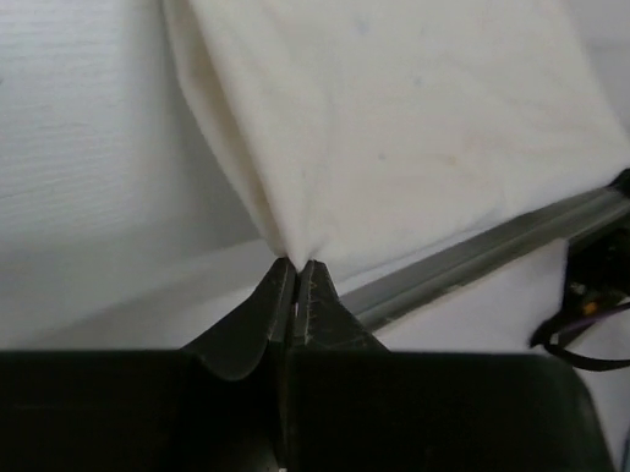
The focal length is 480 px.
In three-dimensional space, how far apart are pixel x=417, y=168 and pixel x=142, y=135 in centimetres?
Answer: Just about 13 cm.
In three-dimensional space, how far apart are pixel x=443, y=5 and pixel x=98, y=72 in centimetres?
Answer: Just about 18 cm.
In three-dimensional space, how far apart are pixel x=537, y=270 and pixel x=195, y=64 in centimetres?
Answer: Just about 32 cm.
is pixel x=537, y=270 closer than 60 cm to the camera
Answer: Yep.
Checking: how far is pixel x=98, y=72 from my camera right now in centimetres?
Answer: It's about 17 cm away.
